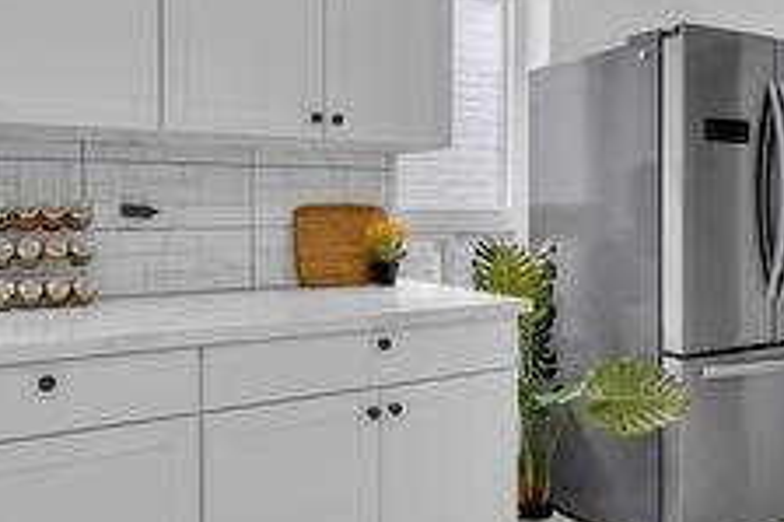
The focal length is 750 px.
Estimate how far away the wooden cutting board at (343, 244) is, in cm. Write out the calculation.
Opposite edges: (291, 235), (380, 235)
Physical size ≈ 30.4 cm
Size in pixels = 380 − 291 = 89 px
Depth = focal length × physical size / size in pixels = 750 × 30.4 / 89 = 256.2 cm
